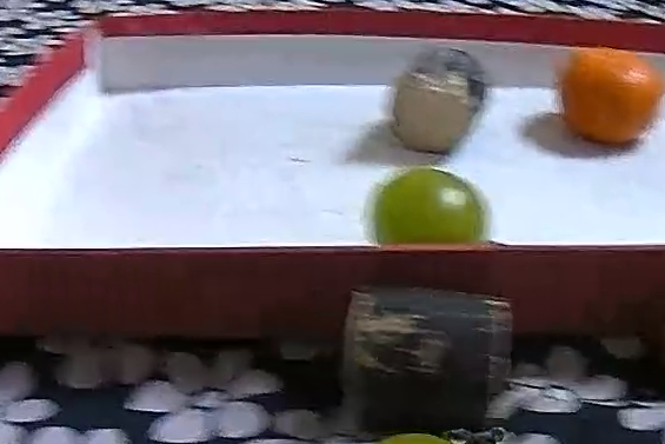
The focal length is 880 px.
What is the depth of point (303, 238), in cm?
28.4
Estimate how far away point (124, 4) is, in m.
0.530
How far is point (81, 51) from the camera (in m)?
0.357
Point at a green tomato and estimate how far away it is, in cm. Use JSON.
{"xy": [425, 205], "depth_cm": 24.8}
